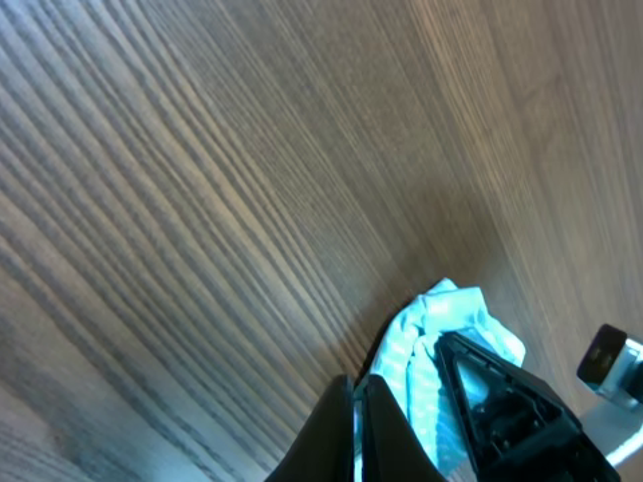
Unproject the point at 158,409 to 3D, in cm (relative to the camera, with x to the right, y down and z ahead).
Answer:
(-7.9, 8.3, 22.1)

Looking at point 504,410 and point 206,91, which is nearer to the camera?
point 206,91

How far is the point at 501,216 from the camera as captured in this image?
297 millimetres

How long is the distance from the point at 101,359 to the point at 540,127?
302 mm

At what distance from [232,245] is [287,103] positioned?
0.243 ft

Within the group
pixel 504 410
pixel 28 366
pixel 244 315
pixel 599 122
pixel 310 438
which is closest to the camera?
pixel 310 438

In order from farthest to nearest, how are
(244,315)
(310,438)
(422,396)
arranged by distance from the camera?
(422,396) > (244,315) > (310,438)

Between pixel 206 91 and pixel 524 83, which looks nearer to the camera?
pixel 206 91

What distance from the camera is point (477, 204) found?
28.5 cm

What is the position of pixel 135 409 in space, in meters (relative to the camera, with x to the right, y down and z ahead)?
(-0.088, 0.081, 0.216)

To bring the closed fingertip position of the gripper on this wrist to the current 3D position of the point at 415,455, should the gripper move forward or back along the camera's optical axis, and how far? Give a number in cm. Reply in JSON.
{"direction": "back", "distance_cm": 3.5}

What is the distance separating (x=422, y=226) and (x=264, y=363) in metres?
0.124

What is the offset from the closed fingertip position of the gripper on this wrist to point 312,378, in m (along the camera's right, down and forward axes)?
(-0.013, 0.047, 0.162)

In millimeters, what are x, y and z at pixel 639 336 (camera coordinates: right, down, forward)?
(344, 104, 436)

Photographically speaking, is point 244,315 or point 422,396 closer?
point 244,315

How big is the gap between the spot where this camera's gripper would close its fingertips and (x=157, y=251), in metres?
0.139

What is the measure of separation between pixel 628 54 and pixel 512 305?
0.729ft

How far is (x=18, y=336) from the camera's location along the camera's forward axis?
0.617ft

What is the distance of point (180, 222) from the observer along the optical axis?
20.5cm

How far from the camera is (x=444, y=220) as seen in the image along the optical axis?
27.4 centimetres

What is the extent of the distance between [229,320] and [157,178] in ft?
0.256

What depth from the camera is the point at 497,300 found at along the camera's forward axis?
1.037 feet

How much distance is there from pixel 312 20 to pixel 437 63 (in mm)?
80

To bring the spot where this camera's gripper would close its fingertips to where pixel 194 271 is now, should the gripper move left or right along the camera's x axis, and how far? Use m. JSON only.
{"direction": "left", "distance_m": 0.068}

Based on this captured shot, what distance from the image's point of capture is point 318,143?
22.5 centimetres

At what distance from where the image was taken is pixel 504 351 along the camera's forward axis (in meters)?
0.297

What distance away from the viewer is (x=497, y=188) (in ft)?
0.952
